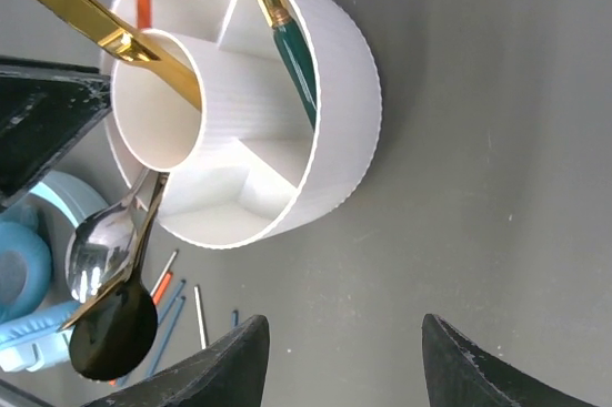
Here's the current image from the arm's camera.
Is the black spoon @ x=112, y=328 right of the gripper or left of it?
For the black spoon @ x=112, y=328, it's left.

Could you estimate how far the silver spoon @ x=98, y=247 is from the fingertips of the gripper?
About 0.149 m straight-line.

how far do I still have to push forward to be even with the holder @ x=339, y=105
0.107 m in the pointing direction.

What advance is still needed to bring the fingertips level with the black spoon @ x=112, y=328?
0.029 m in the pointing direction.

Check whether the end effector's approach axis comes within 0.032 m of the holder @ x=339, y=105.
Yes.

